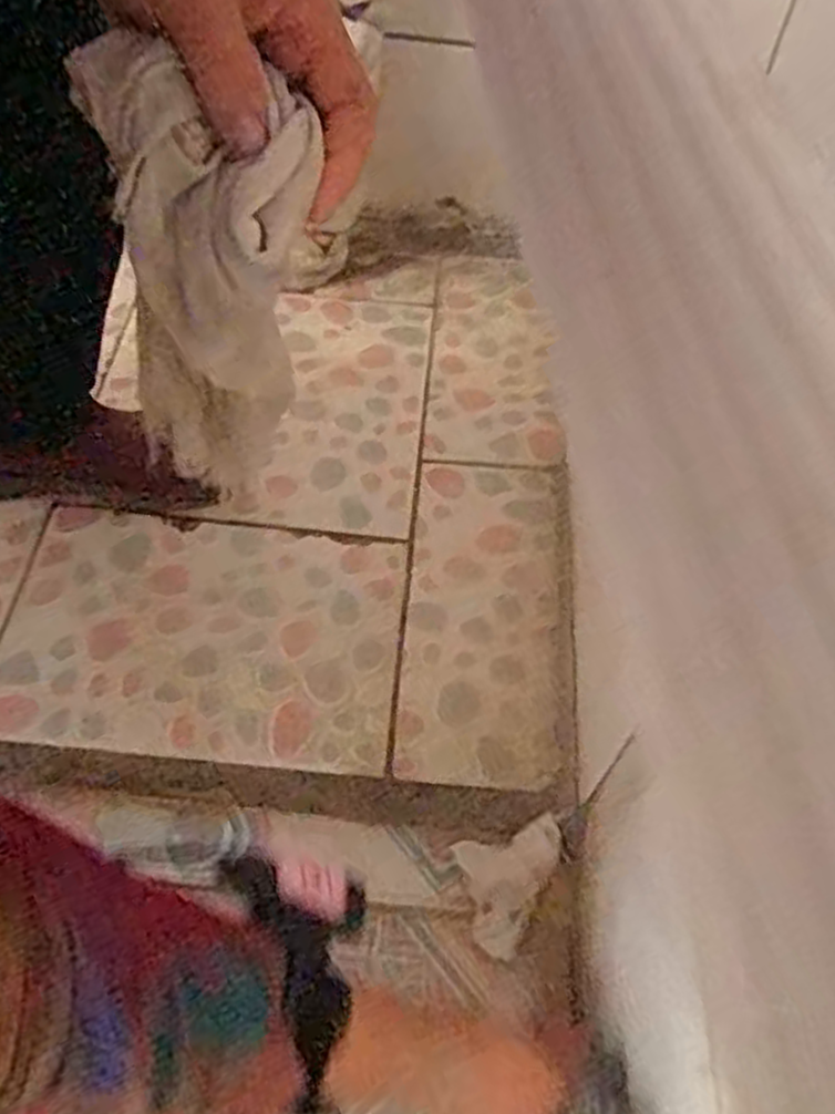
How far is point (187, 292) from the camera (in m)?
0.340
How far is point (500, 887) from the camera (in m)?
0.567
